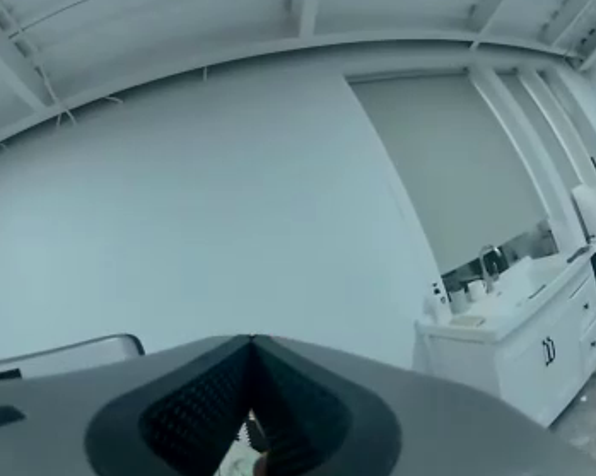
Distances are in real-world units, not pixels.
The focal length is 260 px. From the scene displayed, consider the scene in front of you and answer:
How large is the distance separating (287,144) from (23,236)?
1.85 m

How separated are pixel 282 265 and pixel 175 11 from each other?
1.68 m

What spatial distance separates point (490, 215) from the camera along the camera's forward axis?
5.852 feet

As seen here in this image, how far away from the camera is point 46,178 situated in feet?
4.02

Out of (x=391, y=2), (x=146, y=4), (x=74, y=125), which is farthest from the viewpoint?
(x=391, y=2)

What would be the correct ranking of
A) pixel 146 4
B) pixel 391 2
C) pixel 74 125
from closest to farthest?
1. pixel 146 4
2. pixel 74 125
3. pixel 391 2

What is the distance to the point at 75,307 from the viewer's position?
1.10 meters

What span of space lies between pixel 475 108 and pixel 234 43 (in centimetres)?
220.2

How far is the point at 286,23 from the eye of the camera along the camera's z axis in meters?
1.50

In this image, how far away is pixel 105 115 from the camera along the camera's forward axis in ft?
4.55

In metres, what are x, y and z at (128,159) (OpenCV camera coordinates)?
(-1.041, -0.478, 1.339)

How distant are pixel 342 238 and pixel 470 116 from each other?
5.963 feet

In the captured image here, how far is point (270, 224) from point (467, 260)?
53.38 inches

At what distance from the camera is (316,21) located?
1.55 metres

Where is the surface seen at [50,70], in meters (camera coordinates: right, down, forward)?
(-1.646, -1.117, 1.037)

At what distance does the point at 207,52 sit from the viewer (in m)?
1.36

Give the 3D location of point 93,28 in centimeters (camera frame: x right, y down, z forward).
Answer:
(-121.0, -127.4, 95.7)

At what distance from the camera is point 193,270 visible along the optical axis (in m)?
1.25

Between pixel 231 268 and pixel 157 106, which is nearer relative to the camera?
pixel 231 268

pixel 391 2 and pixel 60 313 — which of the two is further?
pixel 391 2

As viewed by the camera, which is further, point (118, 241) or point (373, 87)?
point (373, 87)

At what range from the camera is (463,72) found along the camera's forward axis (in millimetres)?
2172

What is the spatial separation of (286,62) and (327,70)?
0.31m
